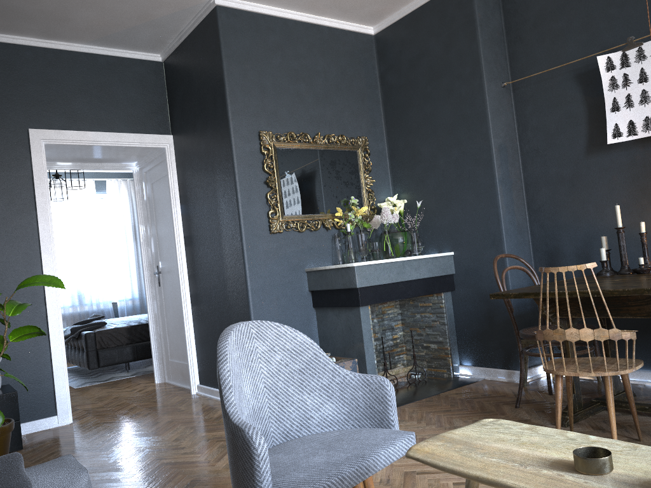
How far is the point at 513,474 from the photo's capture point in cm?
102

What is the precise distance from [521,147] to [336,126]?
146 centimetres

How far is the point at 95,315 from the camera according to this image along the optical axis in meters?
6.86

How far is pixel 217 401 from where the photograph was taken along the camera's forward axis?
4.50m

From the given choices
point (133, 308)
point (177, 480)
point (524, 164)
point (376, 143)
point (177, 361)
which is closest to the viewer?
point (177, 480)

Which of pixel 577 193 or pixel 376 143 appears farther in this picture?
pixel 376 143

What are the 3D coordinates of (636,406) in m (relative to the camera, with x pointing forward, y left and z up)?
(2.94, -1.62, -0.80)

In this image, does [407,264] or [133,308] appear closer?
[407,264]

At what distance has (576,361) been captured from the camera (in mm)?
2477

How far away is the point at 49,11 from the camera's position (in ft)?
13.2

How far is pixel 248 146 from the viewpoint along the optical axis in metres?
4.14

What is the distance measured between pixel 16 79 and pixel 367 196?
2.88 metres

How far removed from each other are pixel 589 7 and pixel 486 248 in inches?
68.2

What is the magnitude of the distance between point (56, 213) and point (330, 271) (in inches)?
242

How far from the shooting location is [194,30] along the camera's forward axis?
4.43 metres

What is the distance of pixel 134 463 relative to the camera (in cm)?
313

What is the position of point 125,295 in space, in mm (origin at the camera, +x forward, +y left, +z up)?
(9056, 3212, -677)

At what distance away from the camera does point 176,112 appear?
486cm

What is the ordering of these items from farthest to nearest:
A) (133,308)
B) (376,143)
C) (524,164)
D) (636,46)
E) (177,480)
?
(133,308), (376,143), (524,164), (636,46), (177,480)

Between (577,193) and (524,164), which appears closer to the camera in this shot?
(577,193)

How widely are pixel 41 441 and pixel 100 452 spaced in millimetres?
725

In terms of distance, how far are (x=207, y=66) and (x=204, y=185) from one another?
908mm

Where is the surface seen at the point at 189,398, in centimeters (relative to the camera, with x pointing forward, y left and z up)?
(475, 114, -122)
